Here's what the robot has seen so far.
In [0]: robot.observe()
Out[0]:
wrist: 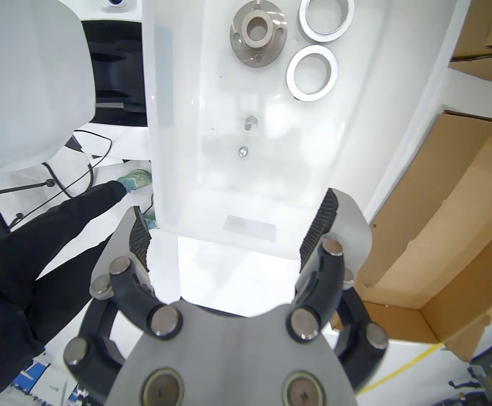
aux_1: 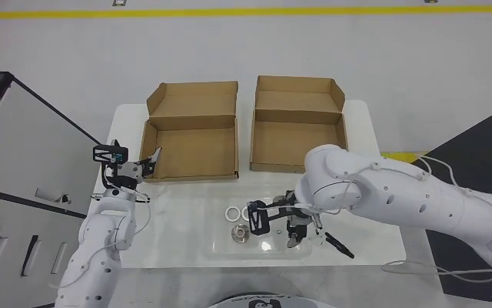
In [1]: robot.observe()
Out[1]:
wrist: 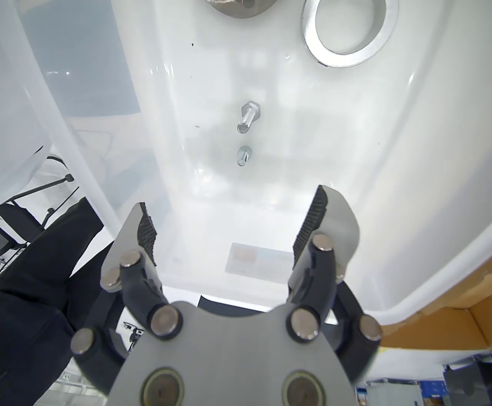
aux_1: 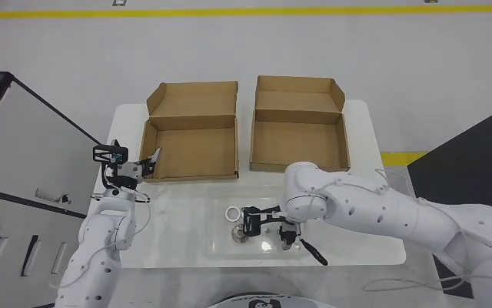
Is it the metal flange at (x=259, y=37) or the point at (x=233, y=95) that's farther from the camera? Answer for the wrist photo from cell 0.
The point at (x=233, y=95).

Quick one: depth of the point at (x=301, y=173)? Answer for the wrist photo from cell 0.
About 0.239 metres.

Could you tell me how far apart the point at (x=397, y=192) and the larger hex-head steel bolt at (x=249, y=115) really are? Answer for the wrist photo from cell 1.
About 0.155 metres.

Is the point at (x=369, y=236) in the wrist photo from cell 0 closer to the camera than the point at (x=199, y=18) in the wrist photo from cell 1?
Yes.

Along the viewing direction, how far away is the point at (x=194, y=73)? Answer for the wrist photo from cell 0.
About 0.203 metres.

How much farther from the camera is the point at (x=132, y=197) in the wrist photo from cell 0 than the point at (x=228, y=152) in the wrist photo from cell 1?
1.075 metres.

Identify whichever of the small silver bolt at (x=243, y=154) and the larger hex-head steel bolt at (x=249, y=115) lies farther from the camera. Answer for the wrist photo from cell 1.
The small silver bolt.

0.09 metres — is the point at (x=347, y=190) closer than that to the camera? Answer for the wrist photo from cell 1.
No.

